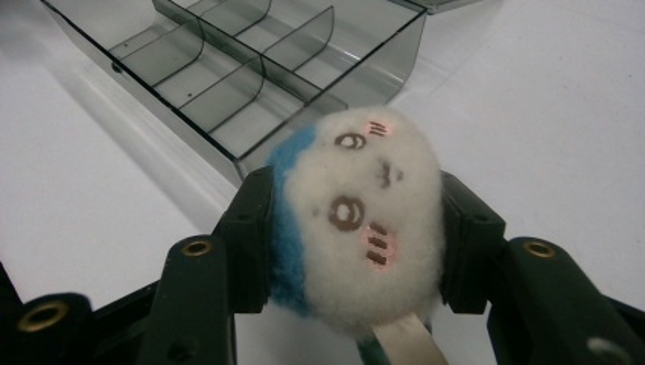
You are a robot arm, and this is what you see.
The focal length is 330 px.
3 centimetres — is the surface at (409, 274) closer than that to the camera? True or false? False.
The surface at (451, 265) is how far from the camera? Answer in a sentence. From the viewpoint of this photo, the surface at (451, 265) is 7.6 centimetres away.
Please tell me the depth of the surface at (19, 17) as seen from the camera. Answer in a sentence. The camera sees the surface at (19, 17) at a depth of 25.6 centimetres.
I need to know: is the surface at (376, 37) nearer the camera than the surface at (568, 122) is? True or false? False.
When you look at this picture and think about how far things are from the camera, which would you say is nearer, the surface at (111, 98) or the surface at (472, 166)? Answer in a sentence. Of the surface at (472, 166) and the surface at (111, 98), the one nearer the lens is the surface at (472, 166).
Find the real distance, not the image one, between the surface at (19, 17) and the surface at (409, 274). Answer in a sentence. The distance separating the surface at (19, 17) and the surface at (409, 274) is roughly 34.7 centimetres.
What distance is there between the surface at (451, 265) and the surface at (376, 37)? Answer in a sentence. The distance of the surface at (451, 265) from the surface at (376, 37) is about 18.7 centimetres.
